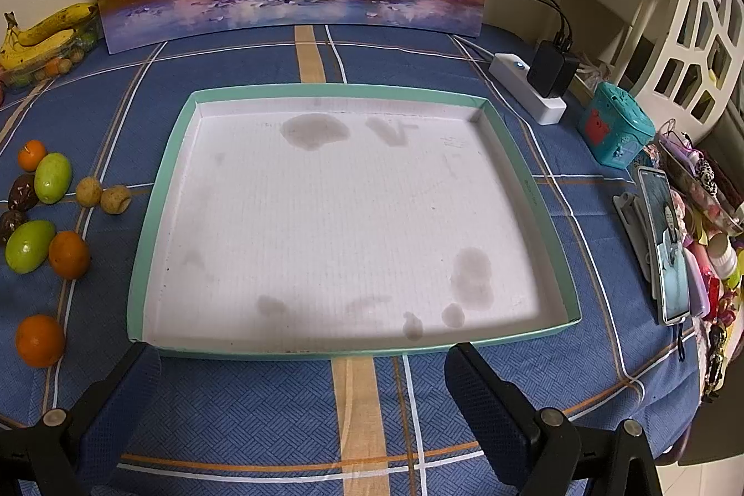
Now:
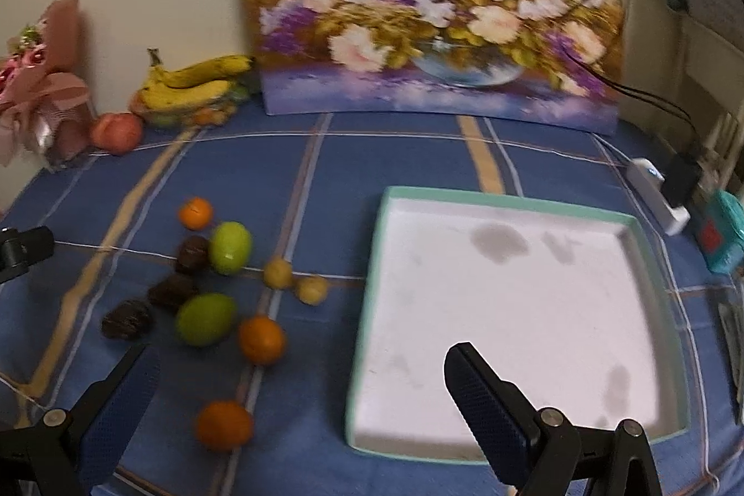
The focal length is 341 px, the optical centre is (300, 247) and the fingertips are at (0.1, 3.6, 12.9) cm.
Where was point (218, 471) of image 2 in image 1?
[45, 389]
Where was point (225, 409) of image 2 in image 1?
[34, 322]
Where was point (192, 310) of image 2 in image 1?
[15, 239]
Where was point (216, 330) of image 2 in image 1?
[34, 253]
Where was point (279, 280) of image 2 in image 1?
[86, 196]
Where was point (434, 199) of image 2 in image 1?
[243, 97]
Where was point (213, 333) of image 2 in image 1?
[32, 257]
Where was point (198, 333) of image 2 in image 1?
[19, 259]
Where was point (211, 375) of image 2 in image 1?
[37, 298]
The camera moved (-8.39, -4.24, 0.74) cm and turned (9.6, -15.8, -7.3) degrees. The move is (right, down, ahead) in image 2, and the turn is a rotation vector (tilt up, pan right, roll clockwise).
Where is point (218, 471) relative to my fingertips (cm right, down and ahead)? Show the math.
Match in image 1: (45, 389)
Lens distortion: too large to triangulate
Depth ≈ 19.3 cm
Right of the camera ≈ -5.7 cm
Down from the camera ≈ 15.5 cm
From the fingertips = (right, down, depth) - fingertips = (-5.7, 15.5, 19.3) - (0.1, 3.6, 12.9) = (-5.8, 11.9, 6.4) cm
Between the fingers? no
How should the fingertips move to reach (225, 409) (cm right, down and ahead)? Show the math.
Match in image 1: (34, 322)
Lens distortion: too large to triangulate
Depth ≈ 19.8 cm
Right of the camera ≈ -4.8 cm
Down from the camera ≈ 10.4 cm
From the fingertips = (right, down, depth) - fingertips = (-4.8, 10.4, 19.8) - (0.1, 3.6, 12.9) = (-4.9, 6.8, 6.9) cm
Between the fingers? no
